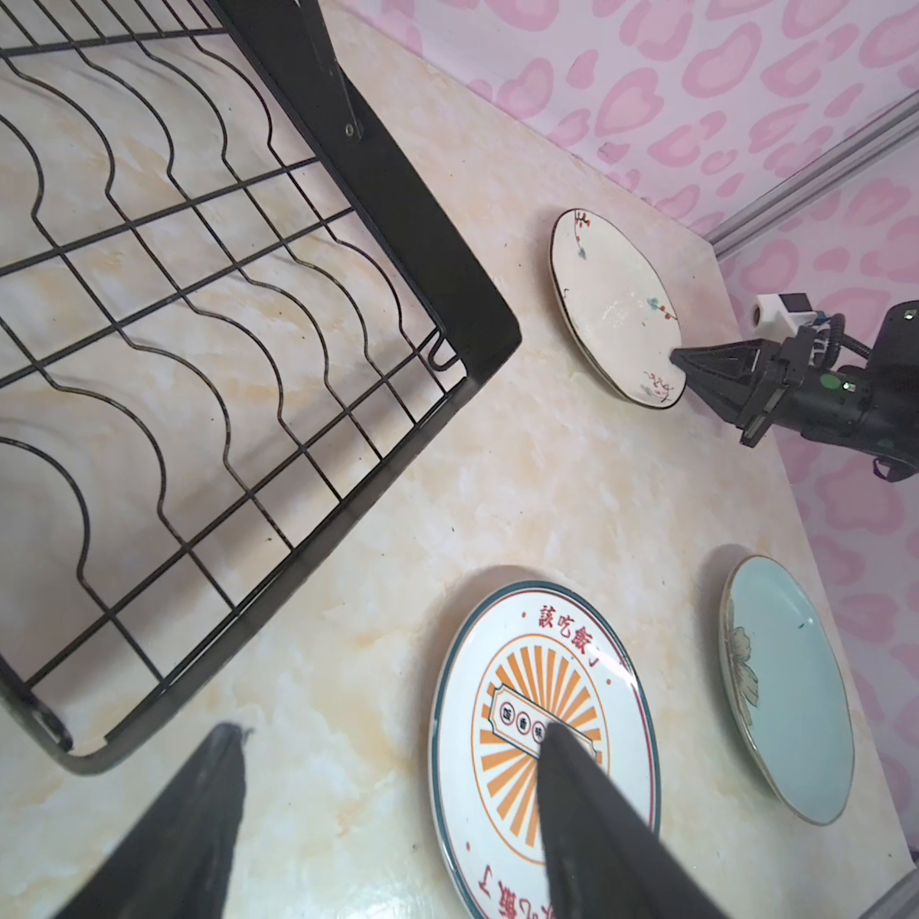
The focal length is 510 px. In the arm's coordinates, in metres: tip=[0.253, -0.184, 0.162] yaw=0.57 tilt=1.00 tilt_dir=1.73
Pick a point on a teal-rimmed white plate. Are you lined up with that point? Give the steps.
Teal-rimmed white plate: at (536, 665)
Spot straight below the gripper: (183, 729)
Offset right in the picture ~ 0.204 m
Offset up in the picture ~ 0.029 m
Picture right, in the arm's axes = (cos(yaw), sin(yaw)) = (cos(0.57), sin(0.57)) = (0.842, 0.540)
Picture up, in the arm's axes = (-sin(yaw), cos(yaw)) = (-0.540, 0.842)
Move = offset right * picture right + offset up * picture up = 0.204 * (0.842, 0.540) + 0.029 * (-0.540, 0.842) = (0.156, 0.135) m
New position = tip + move = (0.253, -0.184) + (0.156, 0.135) = (0.409, -0.049) m
Length of the move = sqrt(0.156**2 + 0.135**2) = 0.206 m
Lined up (within 0.02 m)? 0.206 >= 0.02, so no
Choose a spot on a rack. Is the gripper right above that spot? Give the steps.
Rack: at (71, 260)
Spot straight below the gripper: (183, 729)
Offset right in the picture ~ -0.080 m
Offset up in the picture ~ 0.176 m
Picture right, in the arm's axes = (cos(yaw), sin(yaw)) = (cos(0.57), sin(0.57)) = (0.842, 0.540)
Picture up, in the arm's axes = (-sin(yaw), cos(yaw)) = (-0.540, 0.842)
Move = offset right * picture right + offset up * picture up = -0.080 * (0.842, 0.540) + 0.176 * (-0.540, 0.842) = (-0.162, 0.105) m
New position = tip + move = (0.253, -0.184) + (-0.162, 0.105) = (0.091, -0.079) m
Length of the move = sqrt((-0.162)**2 + 0.105**2) = 0.193 m
Lined up (within 0.02 m)? 0.193 >= 0.02, so no
